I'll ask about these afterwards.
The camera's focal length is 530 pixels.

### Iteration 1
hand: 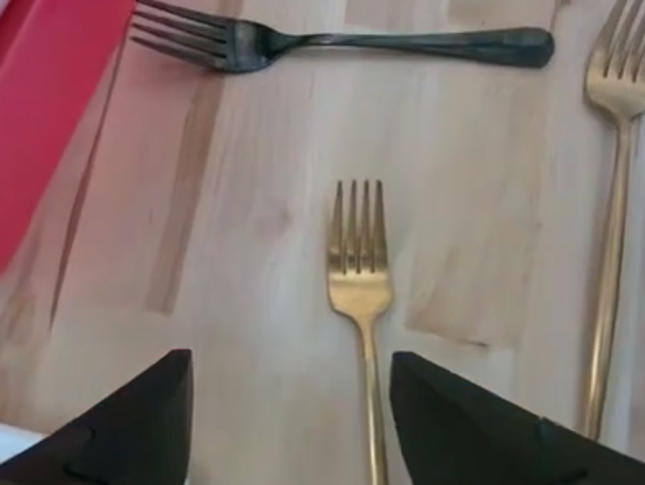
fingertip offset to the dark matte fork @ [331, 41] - 3 cm right, 7 cm up, 14 cm forward

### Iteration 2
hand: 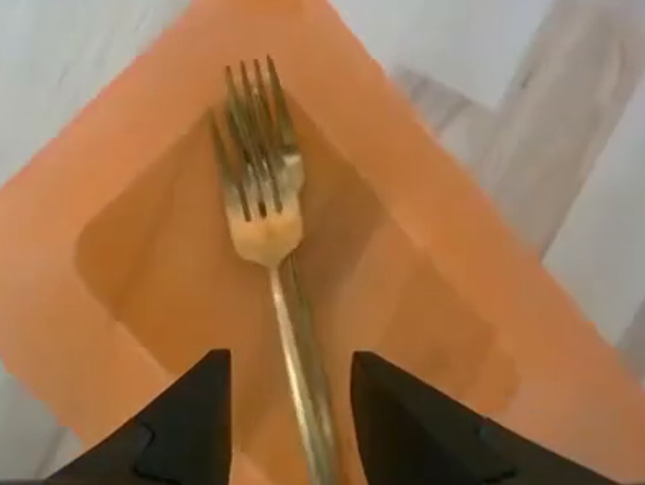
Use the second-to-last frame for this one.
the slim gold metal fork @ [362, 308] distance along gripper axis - 9 cm
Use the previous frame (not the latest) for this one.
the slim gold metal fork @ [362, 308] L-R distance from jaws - 3 cm right
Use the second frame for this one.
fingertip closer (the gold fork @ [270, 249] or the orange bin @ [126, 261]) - The gold fork
